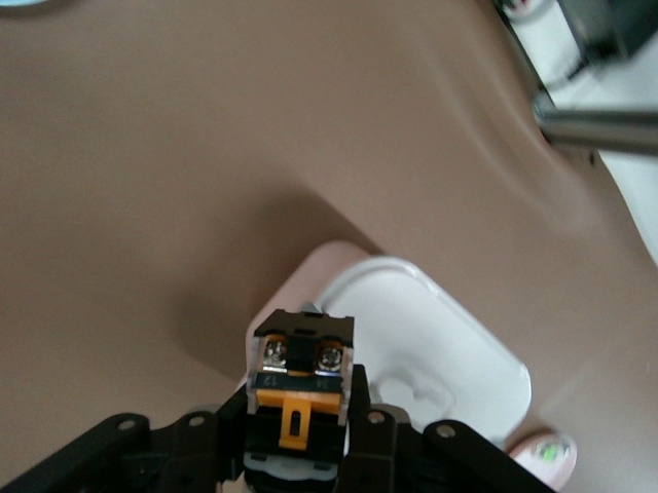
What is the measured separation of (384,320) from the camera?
1.233 ft

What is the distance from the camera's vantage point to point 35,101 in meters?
0.367

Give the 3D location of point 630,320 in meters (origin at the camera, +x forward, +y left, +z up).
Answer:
(0.744, -0.562, -0.133)

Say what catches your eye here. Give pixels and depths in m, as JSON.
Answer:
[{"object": "orange switch", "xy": [299, 362], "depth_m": 0.115}]

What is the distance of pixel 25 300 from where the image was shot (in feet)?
1.386

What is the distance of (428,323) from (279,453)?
0.299 meters

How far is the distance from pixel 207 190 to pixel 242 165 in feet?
0.155

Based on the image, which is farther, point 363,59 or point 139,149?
point 363,59

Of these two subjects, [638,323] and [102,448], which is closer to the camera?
[102,448]

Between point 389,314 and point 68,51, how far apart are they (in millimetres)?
383

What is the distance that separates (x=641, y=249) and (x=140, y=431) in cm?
82.6

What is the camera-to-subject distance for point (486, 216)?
56.3 centimetres

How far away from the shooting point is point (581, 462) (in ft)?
2.822

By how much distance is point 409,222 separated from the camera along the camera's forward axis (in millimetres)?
529

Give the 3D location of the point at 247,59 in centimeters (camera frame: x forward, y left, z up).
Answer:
(40.8, 8.7, 19.7)

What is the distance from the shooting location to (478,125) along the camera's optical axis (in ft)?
1.678

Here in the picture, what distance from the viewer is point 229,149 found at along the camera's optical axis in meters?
0.432

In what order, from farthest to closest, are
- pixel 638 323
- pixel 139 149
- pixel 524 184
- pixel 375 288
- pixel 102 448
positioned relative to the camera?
pixel 638 323 > pixel 524 184 > pixel 139 149 > pixel 375 288 > pixel 102 448
